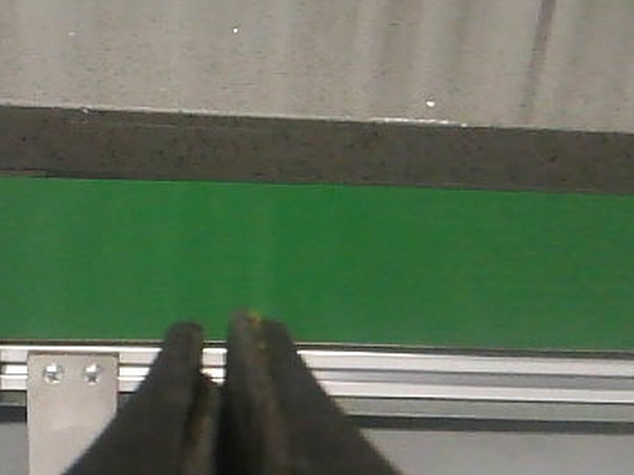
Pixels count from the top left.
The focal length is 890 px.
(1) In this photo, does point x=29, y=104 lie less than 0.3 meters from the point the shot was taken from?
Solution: No.
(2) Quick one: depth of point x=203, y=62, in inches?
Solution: Estimated at 23.2 inches.
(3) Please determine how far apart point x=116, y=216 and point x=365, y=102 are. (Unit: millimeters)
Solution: The distance is about 189 millimeters.
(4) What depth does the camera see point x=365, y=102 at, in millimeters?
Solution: Roughly 544 millimeters from the viewpoint.
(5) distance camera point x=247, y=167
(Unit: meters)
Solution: Around 0.517 meters.
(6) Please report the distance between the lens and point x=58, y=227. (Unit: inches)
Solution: Somewhere near 16.1 inches.
